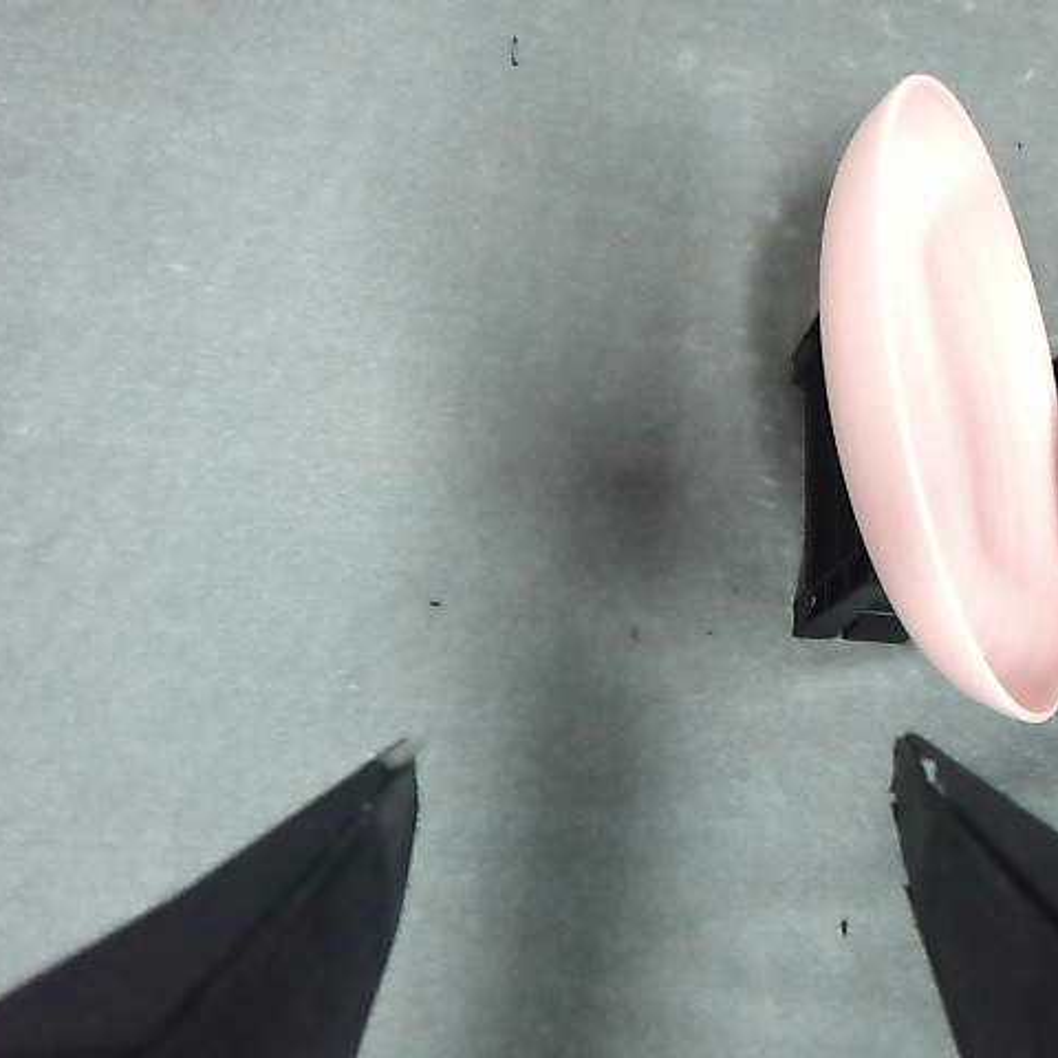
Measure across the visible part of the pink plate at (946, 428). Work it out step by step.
Physical size ≈ 17.0 cm
Edges: (894, 90), (991, 704)
Size in the image = √((991 − 894)² + (704 − 90)²) = 622 px
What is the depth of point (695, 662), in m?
0.370
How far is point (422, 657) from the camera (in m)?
0.356
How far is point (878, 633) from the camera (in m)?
0.377
